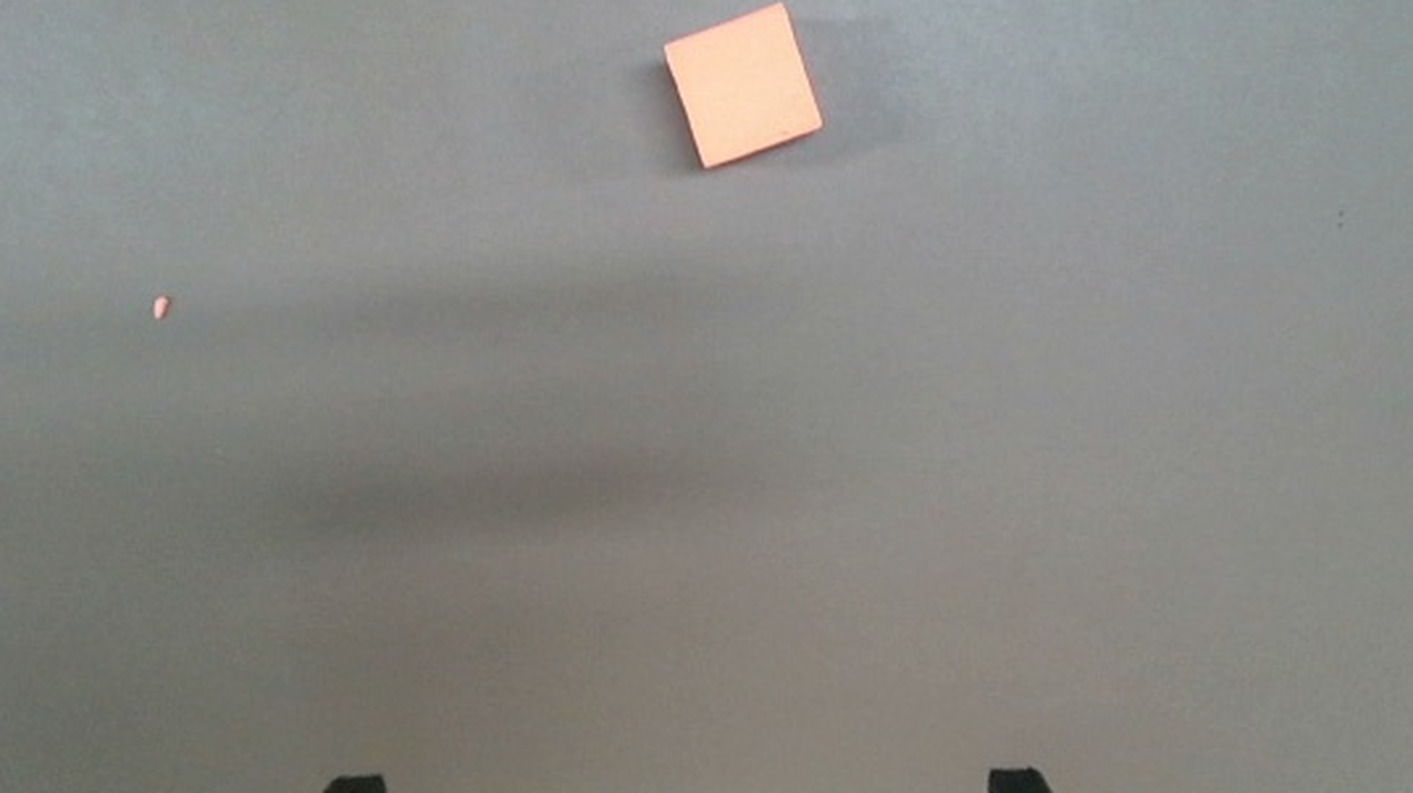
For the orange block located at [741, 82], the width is 5.8cm.
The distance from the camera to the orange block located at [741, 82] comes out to 47.0cm.
